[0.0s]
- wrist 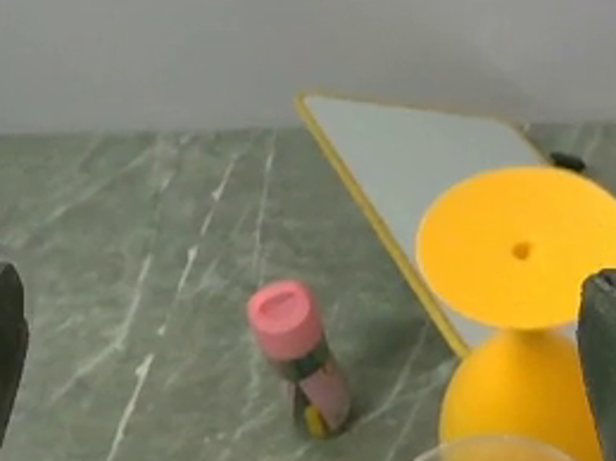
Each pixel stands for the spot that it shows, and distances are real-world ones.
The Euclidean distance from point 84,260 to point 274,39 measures 25.8 cm.
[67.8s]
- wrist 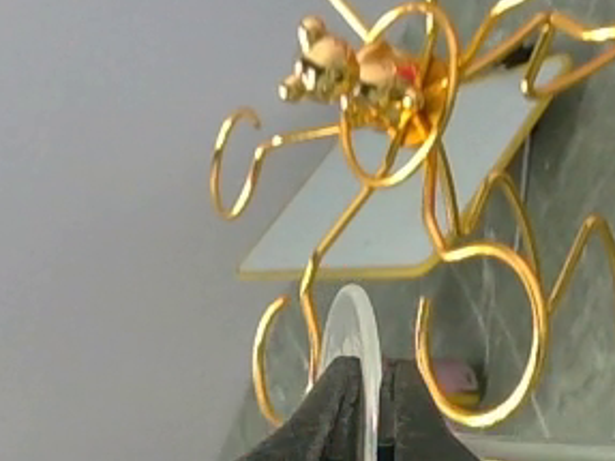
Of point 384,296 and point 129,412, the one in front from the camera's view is point 384,296.
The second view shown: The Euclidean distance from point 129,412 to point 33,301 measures 19.1 cm.
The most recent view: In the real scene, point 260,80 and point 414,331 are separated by 27.8 cm, point to point.
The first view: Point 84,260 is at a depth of 83.6 cm.
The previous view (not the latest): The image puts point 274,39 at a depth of 83.0 cm.
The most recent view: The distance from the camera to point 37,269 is 83.8 cm.
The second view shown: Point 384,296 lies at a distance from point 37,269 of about 33.3 cm.
